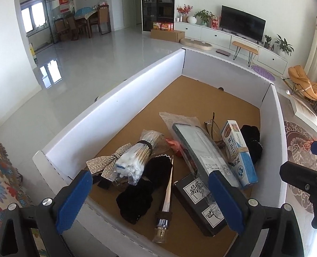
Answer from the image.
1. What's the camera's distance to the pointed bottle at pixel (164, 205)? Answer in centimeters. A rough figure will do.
I'd say 18 cm.
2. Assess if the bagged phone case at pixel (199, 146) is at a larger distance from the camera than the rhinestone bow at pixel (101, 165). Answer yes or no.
yes
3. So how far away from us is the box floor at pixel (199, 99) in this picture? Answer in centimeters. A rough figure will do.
It's 38 cm away.
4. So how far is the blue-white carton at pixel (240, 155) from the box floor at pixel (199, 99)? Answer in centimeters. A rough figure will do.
roughly 22 cm
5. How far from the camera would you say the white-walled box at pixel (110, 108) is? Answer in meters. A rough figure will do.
Maybe 0.24 m.
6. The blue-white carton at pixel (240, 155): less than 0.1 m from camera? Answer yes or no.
no
